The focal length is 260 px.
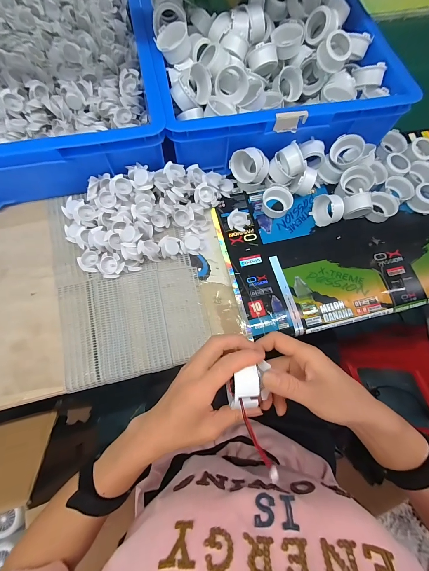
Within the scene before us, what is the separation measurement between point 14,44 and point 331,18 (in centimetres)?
58.2

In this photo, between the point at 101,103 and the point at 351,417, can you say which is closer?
the point at 351,417

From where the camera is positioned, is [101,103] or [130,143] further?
[101,103]

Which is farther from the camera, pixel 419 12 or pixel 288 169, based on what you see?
pixel 419 12

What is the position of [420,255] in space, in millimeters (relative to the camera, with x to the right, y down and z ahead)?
(363, -53, 452)

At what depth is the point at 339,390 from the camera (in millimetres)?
249

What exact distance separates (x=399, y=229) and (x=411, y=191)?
0.229ft

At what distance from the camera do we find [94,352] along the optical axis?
0.38 m

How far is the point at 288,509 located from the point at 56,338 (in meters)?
0.36

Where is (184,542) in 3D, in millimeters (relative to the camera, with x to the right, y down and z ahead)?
(-22, 183, 183)

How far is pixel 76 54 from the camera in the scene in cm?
48.8

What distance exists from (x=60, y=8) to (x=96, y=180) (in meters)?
0.41

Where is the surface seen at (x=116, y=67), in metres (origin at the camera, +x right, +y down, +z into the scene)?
(-0.192, -0.430, 0.507)

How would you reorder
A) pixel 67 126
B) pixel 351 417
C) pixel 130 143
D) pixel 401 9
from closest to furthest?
pixel 351 417 → pixel 130 143 → pixel 67 126 → pixel 401 9

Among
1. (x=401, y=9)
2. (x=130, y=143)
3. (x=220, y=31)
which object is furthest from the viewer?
(x=401, y=9)

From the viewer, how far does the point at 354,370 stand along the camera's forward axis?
0.93 meters

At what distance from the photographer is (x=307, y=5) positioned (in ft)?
1.50

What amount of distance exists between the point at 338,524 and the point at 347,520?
0.01 meters

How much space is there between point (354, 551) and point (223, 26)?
0.66 metres

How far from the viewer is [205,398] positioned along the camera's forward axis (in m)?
0.24

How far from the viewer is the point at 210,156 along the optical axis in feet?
1.50

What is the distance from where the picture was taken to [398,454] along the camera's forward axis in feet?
0.82

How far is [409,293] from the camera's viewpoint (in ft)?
1.41
